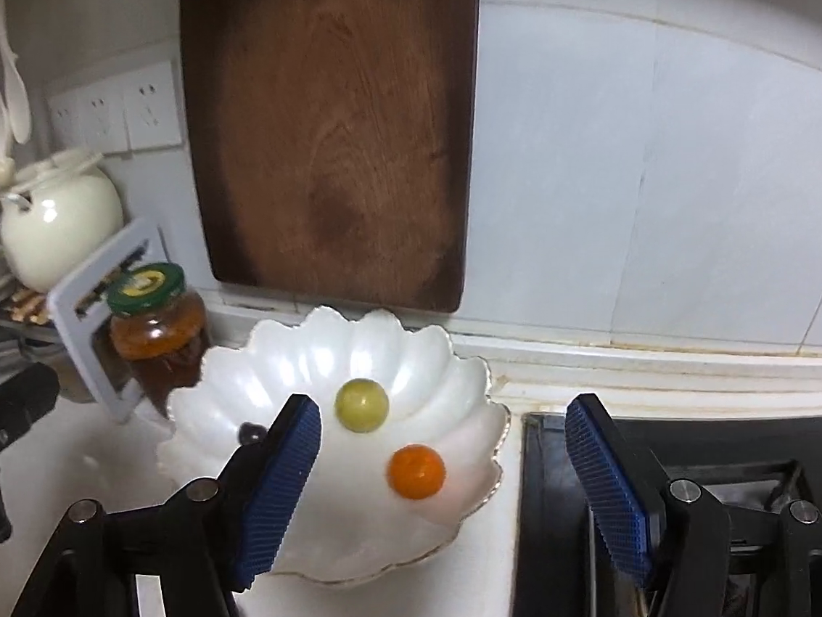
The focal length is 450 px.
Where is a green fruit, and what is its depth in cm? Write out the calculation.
Pixel: (361, 403)
Edge pixels: (334, 406), (389, 406)
Size in pixels = 389 − 334 = 55 px
Real size ≈ 5.0 cm
Depth = focal length × real size ÷ size in pixels = 450 × 5.0 ÷ 55 = 40.9 cm
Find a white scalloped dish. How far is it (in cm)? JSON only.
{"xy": [437, 361], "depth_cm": 41.7}
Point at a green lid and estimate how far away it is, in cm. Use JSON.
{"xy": [147, 289], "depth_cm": 33.6}
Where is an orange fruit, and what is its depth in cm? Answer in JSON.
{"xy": [416, 472], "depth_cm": 31.6}
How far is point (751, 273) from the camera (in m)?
0.369
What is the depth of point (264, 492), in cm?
7.4
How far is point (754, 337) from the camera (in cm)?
40.5
